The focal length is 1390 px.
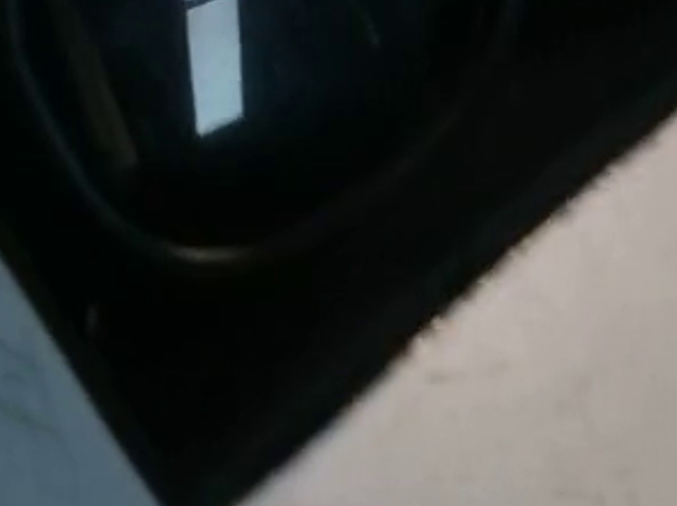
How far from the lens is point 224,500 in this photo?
82 millimetres

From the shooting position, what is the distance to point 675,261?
0.168 meters

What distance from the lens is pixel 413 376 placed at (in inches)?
5.43

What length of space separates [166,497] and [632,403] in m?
0.086

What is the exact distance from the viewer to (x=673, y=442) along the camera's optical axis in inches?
6.21

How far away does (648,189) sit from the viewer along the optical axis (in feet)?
0.553

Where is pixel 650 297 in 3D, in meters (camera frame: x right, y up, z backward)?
(0.036, -0.005, -0.163)

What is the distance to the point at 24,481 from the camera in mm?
88

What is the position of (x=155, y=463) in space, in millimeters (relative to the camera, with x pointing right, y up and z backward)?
(-11, -12, -80)

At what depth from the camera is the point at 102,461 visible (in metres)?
0.081

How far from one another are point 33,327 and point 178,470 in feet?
0.039

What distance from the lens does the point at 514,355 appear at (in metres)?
0.147

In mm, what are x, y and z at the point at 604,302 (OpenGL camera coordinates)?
(30, -6, -158)

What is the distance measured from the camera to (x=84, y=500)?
85 millimetres
